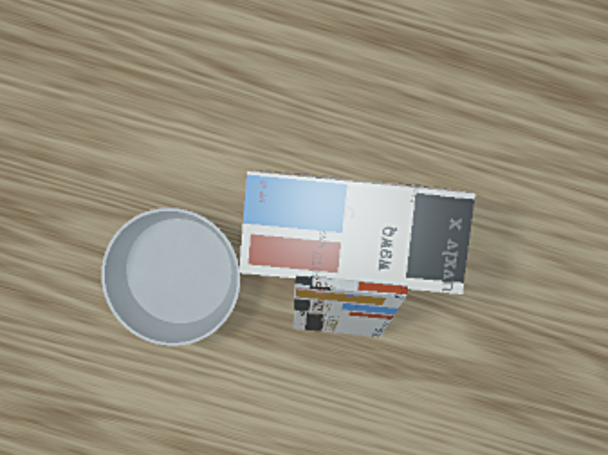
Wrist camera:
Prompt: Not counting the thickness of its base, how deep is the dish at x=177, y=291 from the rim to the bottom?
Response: 0.026 meters

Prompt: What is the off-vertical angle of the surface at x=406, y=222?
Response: 90°

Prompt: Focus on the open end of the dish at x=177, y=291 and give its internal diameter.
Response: 0.070 meters

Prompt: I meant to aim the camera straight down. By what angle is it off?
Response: 4°

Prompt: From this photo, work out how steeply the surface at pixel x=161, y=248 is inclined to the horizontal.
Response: 0°

